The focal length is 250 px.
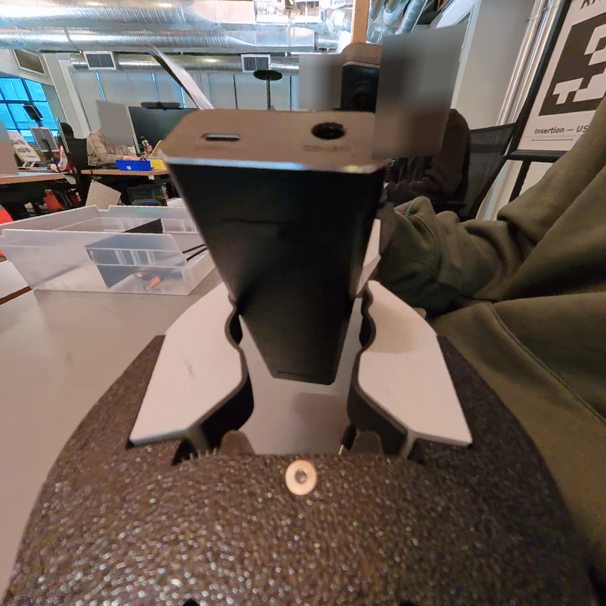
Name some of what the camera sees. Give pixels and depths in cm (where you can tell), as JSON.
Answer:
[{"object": "olive sleeve", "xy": [524, 295]}, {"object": "black USB hub", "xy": [278, 236], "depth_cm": 7.0}]

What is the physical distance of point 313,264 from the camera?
0.253ft

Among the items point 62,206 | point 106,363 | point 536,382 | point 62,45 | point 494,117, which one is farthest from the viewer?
point 62,45

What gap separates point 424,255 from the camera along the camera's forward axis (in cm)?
27.7

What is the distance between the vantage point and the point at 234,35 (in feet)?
15.270

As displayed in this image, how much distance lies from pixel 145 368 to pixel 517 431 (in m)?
0.100

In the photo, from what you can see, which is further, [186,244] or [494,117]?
[494,117]

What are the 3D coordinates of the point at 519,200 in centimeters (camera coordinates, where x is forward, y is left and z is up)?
(31.3, -26.6, 12.6)

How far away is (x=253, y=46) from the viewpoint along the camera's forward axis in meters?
4.884

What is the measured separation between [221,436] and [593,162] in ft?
1.248

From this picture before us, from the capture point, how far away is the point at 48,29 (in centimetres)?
443.0

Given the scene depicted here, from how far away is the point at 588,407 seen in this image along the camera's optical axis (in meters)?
0.190

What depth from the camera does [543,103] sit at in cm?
59.2

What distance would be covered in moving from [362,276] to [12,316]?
482 mm

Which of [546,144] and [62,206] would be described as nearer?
[546,144]

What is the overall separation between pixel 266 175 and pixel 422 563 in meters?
0.076

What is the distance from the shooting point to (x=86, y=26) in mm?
4255

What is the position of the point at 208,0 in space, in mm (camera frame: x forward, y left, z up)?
(4090, 1516, 4872)
